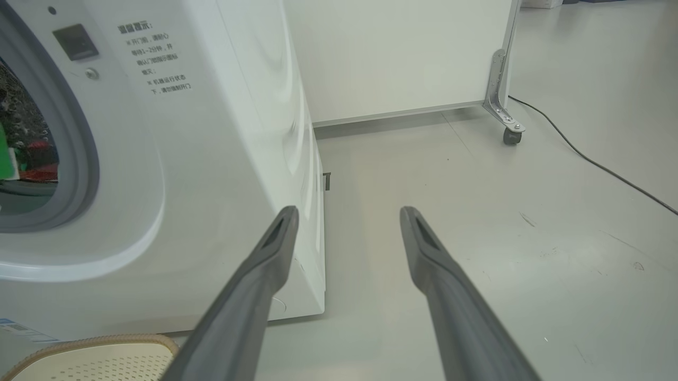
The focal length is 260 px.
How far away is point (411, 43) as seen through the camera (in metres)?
0.679

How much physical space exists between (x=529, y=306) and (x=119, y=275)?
1.922ft

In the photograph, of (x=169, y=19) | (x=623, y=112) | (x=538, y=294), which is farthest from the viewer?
(x=623, y=112)

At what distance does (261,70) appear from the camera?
26.8 centimetres

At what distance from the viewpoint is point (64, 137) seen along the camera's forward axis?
19.8cm

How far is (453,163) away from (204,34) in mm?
683

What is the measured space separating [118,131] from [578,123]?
1.083m

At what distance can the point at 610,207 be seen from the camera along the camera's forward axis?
1.759 ft

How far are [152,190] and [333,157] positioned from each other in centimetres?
58.1

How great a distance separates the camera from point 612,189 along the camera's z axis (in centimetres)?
57.0

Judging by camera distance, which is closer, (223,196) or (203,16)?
(203,16)

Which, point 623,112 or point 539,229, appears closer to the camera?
point 539,229

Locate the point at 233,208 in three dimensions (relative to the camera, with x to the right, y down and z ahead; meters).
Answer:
(-0.099, 0.019, 0.245)

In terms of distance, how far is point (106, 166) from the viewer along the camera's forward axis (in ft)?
0.733

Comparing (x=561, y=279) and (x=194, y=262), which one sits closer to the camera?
(x=194, y=262)

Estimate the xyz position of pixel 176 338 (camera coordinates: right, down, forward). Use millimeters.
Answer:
(-276, 254, 433)

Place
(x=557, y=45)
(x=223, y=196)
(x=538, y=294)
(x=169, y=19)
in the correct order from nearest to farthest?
(x=169, y=19)
(x=223, y=196)
(x=538, y=294)
(x=557, y=45)

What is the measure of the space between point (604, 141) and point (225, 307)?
3.304ft

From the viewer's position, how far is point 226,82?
177mm

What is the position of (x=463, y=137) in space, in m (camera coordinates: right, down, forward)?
(0.380, -0.157, 0.797)

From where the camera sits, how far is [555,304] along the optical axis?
411mm

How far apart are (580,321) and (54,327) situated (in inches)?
32.35

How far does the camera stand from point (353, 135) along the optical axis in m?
0.877
